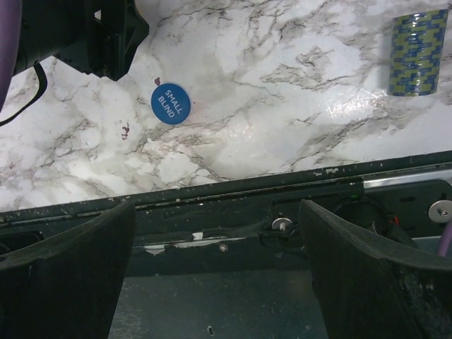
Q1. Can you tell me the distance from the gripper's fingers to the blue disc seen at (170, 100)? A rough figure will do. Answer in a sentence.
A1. Measured from the fingertips, the blue disc seen at (170, 100) is 22 centimeters away.

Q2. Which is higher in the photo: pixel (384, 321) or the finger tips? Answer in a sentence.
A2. In the photo, the finger tips appear higher than pixel (384, 321).

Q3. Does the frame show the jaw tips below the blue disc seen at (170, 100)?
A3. Yes.

